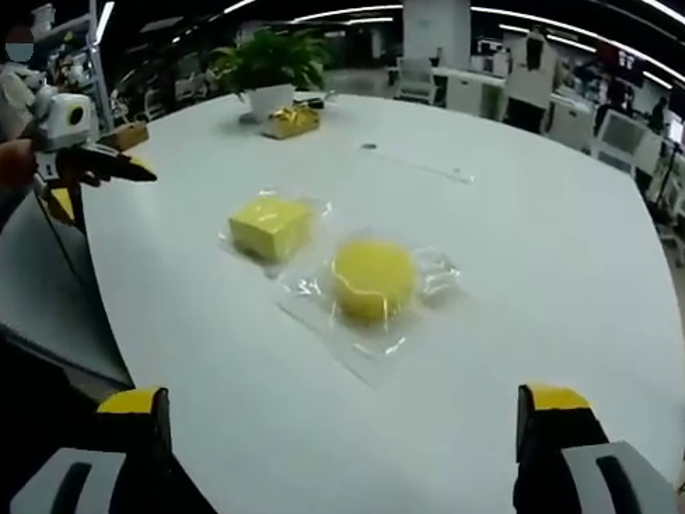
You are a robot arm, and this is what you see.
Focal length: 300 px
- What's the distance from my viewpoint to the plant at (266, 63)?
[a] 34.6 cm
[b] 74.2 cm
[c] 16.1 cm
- b
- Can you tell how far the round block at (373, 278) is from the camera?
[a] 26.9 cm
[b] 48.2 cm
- a
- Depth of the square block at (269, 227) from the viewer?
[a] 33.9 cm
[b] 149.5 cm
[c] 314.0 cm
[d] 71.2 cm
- a
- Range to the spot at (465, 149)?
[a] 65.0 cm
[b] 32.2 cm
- a
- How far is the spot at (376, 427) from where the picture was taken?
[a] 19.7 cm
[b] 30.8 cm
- a
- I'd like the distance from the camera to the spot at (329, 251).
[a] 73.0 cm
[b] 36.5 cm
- b
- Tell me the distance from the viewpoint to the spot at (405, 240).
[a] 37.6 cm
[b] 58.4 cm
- a
